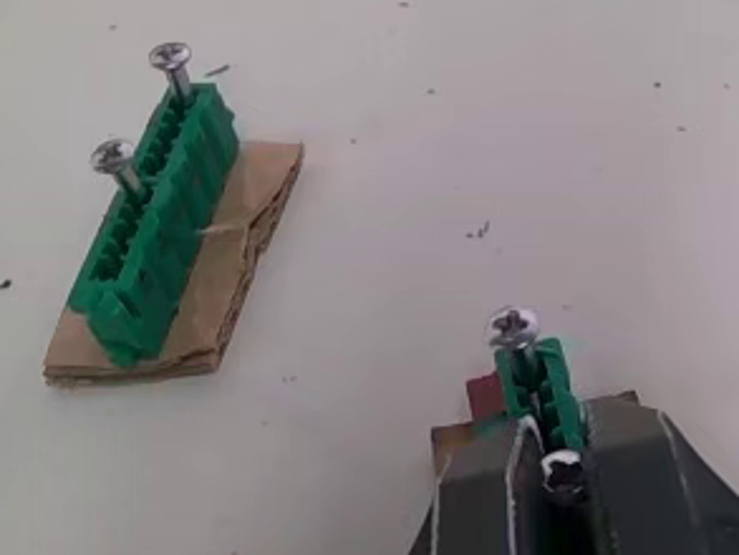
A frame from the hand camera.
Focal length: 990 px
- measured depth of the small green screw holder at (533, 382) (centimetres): 10.4
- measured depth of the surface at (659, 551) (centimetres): 6.6
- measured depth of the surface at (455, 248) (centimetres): 15.1
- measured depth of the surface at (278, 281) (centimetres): 15.6
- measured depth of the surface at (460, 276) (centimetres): 14.7
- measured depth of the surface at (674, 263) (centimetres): 13.7
